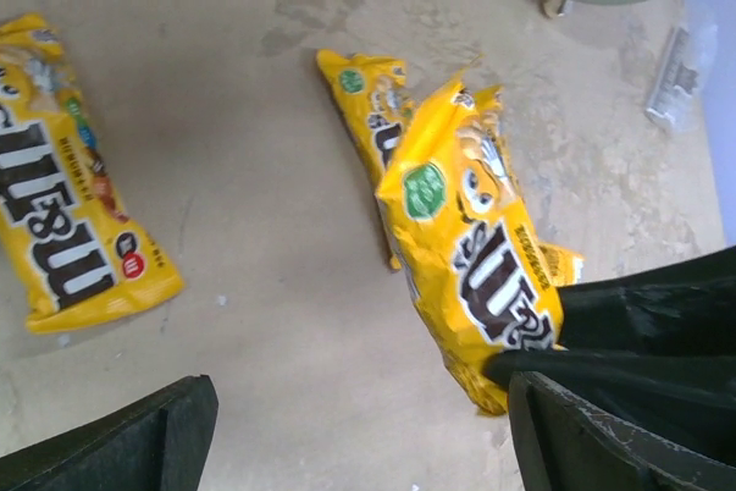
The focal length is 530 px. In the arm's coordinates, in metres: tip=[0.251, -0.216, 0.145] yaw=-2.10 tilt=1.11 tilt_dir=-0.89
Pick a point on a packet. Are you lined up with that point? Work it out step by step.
Packet: at (95, 271)
Going straight down, the gripper lands at: (210, 385)
Offset right in the picture ≈ -0.056 m
Offset up in the picture ≈ 0.045 m
Picture right, in the arm's axes = (cos(yaw), sin(yaw)) = (cos(-2.10), sin(-2.10)) = (-0.505, -0.863)
Picture up, in the arm's axes = (-sin(yaw), cos(yaw)) = (0.863, -0.505)
Move = offset right × picture right + offset up × picture up = -0.056 × (-0.505, -0.863) + 0.045 × (0.863, -0.505) = (0.067, 0.026) m
Goal = tip + move = (0.251, -0.216) + (0.067, 0.026) = (0.318, -0.190) m
Length of the move = √(0.067² + 0.026²) = 0.072 m
Lined up (within 0.02 m)? 0.072 ≥ 0.02, so no
